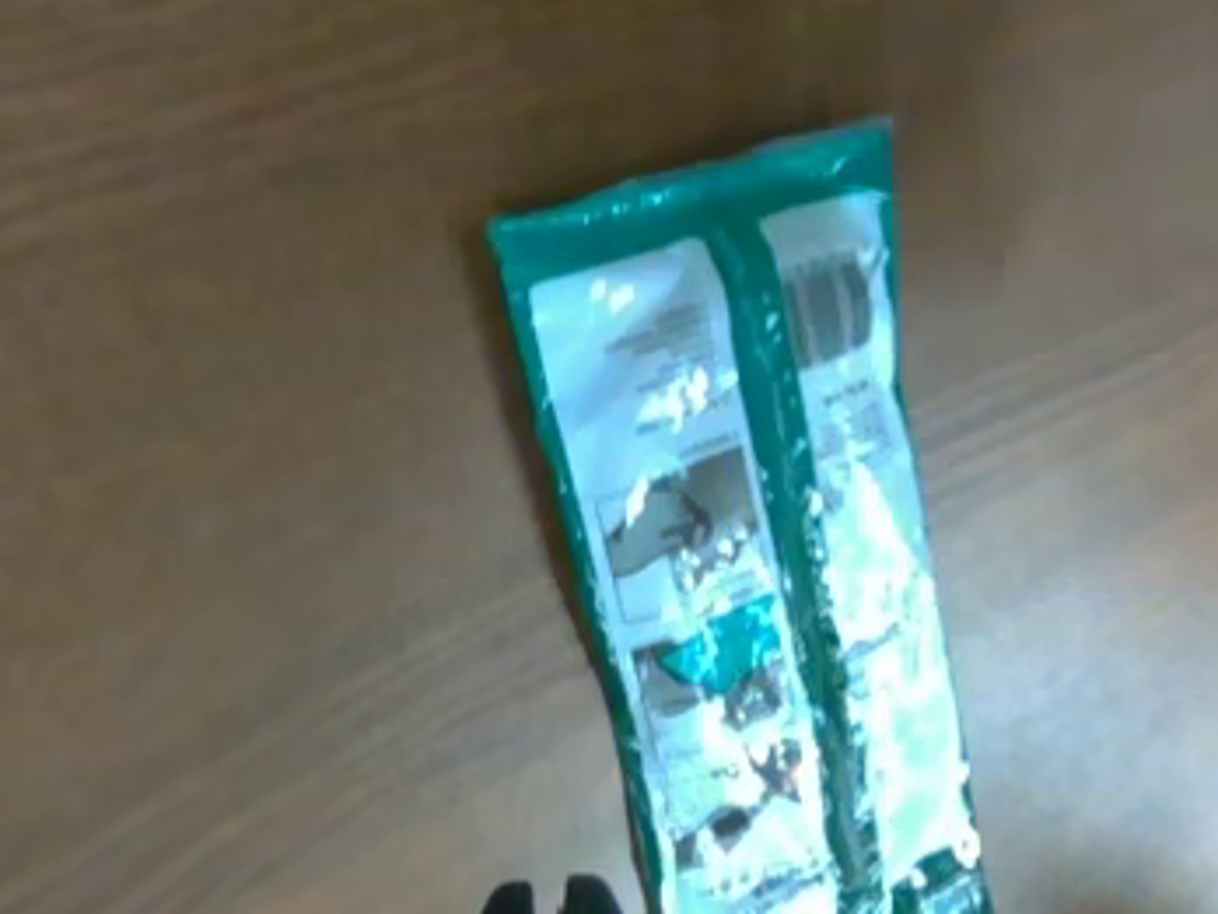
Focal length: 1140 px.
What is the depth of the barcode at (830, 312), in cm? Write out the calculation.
Actual span ≈ 2.9 cm
Opposite edges: (822, 263), (837, 356)
Span in pixels = √((837 - 822)² + (356 - 263)²) = 94 px
Distance from the camera = focal length · actual span / span in pixels = 1140 · 2.9 / 94 = 35.2 cm
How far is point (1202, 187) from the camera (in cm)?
45.7
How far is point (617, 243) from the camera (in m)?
0.317
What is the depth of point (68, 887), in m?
0.280
